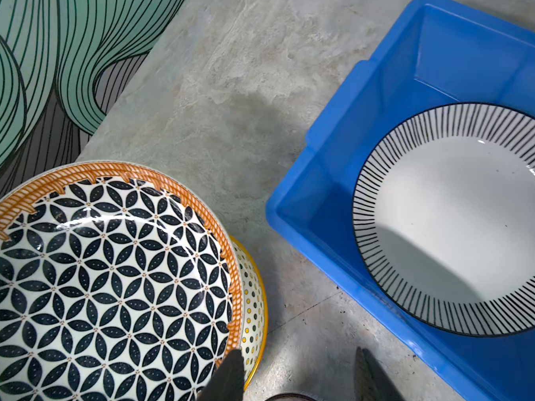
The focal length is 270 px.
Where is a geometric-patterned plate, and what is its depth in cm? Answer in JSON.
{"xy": [478, 209], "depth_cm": 26.6}
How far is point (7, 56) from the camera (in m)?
0.383
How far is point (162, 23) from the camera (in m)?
0.513
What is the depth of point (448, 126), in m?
0.270
